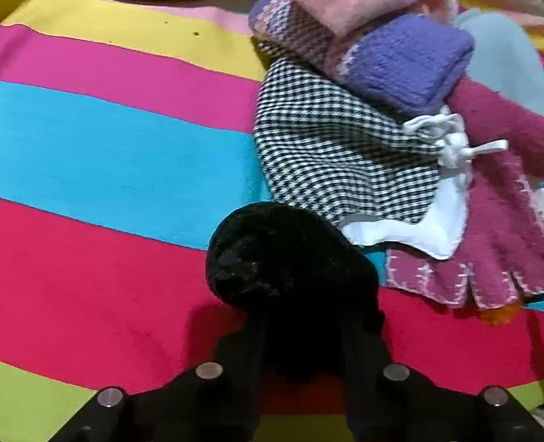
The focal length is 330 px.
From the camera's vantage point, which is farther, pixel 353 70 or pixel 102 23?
pixel 102 23

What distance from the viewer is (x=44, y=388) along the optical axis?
0.096 meters

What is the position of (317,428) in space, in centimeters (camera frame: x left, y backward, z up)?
(-1.9, -12.9, -9.5)

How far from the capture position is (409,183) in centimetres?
15.8

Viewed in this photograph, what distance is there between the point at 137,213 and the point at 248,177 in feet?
0.191

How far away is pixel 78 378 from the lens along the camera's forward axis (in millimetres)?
103

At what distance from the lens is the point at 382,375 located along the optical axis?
0.074 metres

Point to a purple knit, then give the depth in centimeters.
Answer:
(393, 63), 13.1 centimeters

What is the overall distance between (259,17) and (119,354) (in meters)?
0.190

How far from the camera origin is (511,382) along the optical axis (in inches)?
7.38

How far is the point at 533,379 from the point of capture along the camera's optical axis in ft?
0.652

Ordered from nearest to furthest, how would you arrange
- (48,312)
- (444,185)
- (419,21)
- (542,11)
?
(48,312) → (419,21) → (444,185) → (542,11)

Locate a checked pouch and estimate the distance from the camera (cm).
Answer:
(333, 149), 16.0 cm

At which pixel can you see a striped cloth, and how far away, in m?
(63, 149), 0.134 m

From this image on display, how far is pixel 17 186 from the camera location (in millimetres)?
118

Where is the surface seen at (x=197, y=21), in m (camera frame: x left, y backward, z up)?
(0.055, -0.197, 0.137)

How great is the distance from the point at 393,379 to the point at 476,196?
0.398 feet

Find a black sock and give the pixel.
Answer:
(284,263)

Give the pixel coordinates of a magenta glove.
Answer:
(484,247)

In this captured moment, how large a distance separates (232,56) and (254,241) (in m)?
0.146

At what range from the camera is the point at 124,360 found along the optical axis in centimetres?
11.3

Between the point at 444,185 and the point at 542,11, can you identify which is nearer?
the point at 444,185
